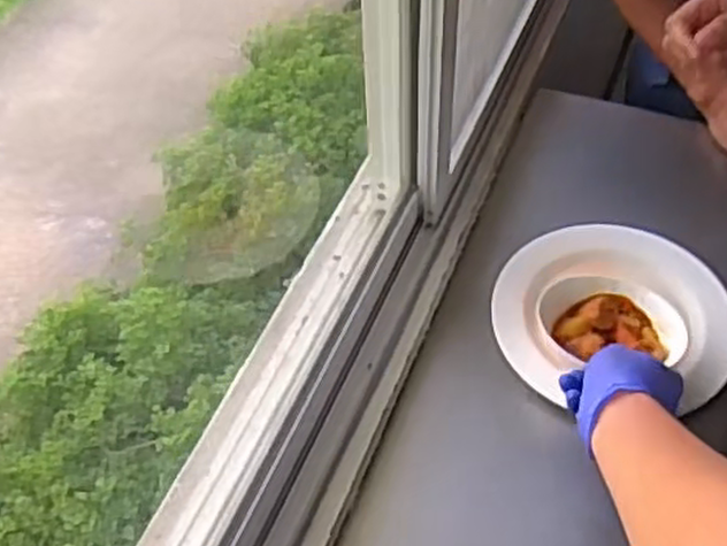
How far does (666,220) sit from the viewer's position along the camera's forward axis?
3.304ft

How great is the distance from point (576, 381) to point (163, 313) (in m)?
1.306

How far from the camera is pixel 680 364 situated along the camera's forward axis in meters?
0.817

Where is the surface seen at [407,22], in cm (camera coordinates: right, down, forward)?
(3.8, -21.5, 72.2)

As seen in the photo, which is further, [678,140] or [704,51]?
[678,140]

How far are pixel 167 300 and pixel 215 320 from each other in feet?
0.669

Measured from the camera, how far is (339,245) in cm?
90.2

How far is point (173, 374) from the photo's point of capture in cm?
179.3

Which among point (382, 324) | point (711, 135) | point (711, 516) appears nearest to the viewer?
point (711, 516)

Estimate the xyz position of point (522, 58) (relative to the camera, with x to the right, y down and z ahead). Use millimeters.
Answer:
(199, -269, 1049)

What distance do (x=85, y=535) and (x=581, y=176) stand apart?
1.162 meters

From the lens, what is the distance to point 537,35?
42.31 inches

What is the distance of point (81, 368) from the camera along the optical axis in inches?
72.56

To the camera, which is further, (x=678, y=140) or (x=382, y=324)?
(x=678, y=140)

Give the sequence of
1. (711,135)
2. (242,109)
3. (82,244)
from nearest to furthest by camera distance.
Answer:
(711,135), (242,109), (82,244)

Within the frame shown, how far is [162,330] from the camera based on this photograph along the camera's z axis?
182.9 centimetres

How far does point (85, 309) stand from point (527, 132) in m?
1.260

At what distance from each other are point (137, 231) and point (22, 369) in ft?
1.867

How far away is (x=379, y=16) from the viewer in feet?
2.383

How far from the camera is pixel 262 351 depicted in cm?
83.1

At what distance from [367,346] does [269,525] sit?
7.62 inches

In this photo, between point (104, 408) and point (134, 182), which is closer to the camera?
point (104, 408)

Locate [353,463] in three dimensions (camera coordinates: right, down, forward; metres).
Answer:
(-0.009, 0.172, 0.757)
